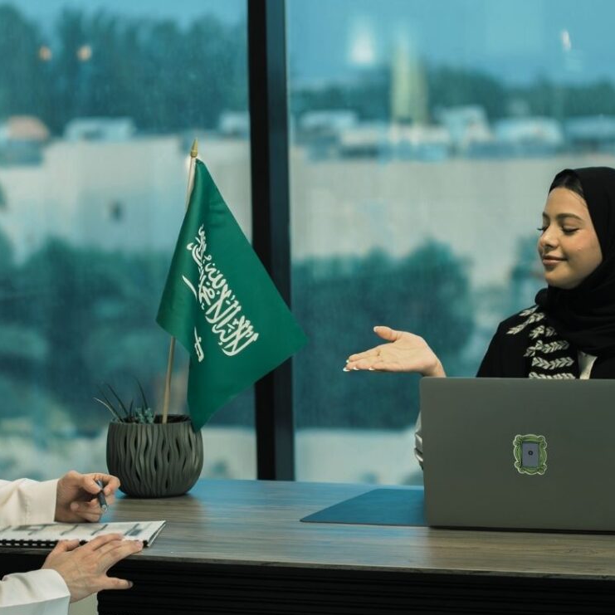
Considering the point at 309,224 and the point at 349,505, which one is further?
the point at 309,224

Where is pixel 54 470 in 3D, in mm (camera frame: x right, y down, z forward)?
(-868, 558, 4452)

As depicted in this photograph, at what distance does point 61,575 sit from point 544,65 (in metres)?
2.36

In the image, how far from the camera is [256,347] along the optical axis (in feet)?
9.41

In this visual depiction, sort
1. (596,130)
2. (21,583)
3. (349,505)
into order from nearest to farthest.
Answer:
(21,583) → (349,505) → (596,130)

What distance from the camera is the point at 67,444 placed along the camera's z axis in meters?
4.43

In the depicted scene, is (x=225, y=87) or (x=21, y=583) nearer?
(x=21, y=583)

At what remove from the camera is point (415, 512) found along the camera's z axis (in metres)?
2.47

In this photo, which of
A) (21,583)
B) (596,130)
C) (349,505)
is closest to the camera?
(21,583)

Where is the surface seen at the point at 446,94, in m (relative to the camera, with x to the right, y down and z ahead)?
(0.42, -0.64, 3.90)

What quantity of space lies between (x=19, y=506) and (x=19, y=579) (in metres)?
0.53

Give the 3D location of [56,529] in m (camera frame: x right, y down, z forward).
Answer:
(-0.46, 0.41, 2.40)

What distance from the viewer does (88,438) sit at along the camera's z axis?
14.5 feet

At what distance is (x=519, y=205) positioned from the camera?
3.88m

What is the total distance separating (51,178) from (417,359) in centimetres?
212

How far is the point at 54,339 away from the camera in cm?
439

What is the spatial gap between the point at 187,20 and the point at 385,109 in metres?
0.72

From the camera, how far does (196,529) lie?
242cm

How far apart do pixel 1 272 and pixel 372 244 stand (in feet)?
4.31

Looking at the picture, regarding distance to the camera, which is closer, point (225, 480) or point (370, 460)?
point (225, 480)

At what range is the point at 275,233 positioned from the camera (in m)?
4.00

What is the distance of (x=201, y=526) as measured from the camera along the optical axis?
2439 mm

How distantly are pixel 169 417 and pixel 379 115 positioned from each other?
1.46m
